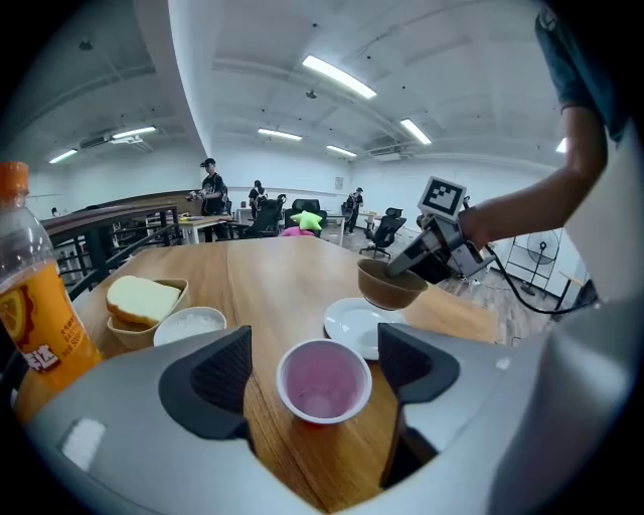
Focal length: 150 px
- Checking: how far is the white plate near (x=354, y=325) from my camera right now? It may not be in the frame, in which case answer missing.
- 26 centimetres
